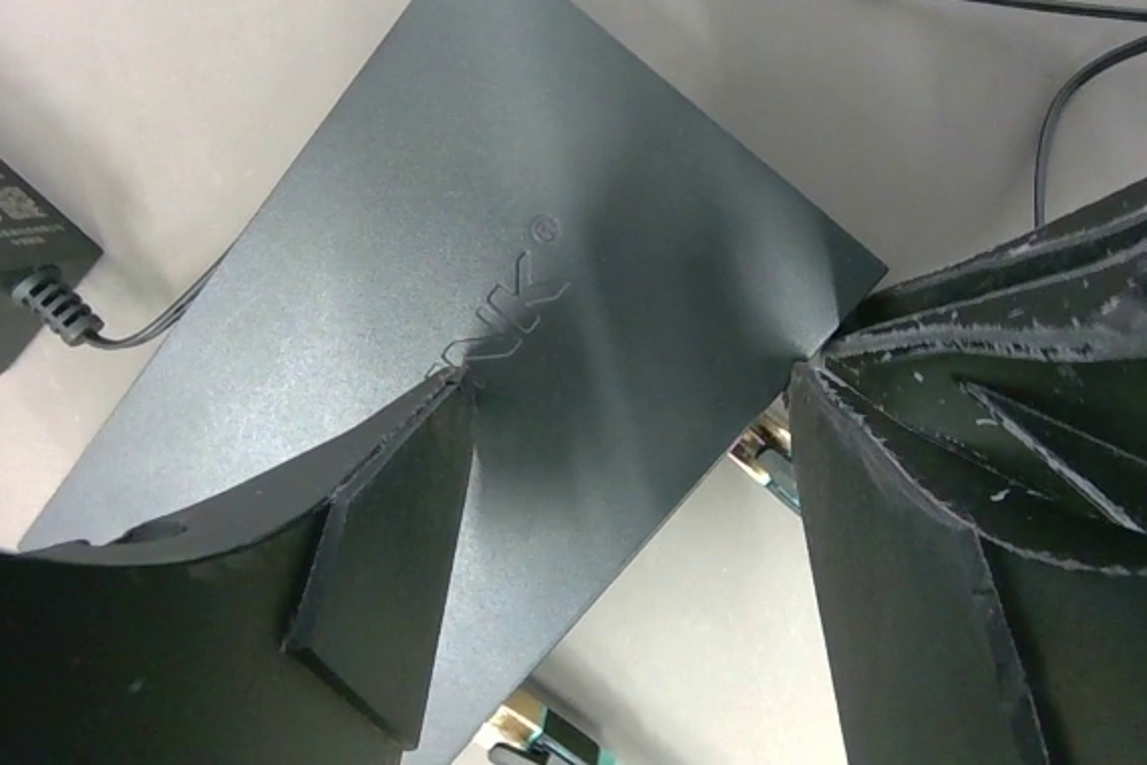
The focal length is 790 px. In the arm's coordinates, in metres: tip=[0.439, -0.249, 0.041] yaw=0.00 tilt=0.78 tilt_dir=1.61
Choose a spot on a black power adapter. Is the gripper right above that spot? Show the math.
Black power adapter: at (21, 240)
Spot straight below the gripper: (629, 384)
Error right in the picture ≈ -0.126 m
Error up in the picture ≈ 0.027 m
Picture right, in the arm's axes = (cos(yaw), sin(yaw)) = (cos(0.00), sin(0.00)) = (1.000, 0.000)
Picture up, in the arm's axes = (-sin(yaw), cos(yaw)) = (0.000, 1.000)
Move = error right · picture right + error up · picture up = -0.126 · (1.000, 0.000) + 0.027 · (0.000, 1.000) = (-0.126, 0.027) m
Target = tip + move = (0.439, -0.249) + (-0.126, 0.027) = (0.313, -0.222) m
Distance to move = √((-0.126)² + 0.027²) = 0.129 m
Lined up (within 0.02 m)? 0.129 ≥ 0.02, so no
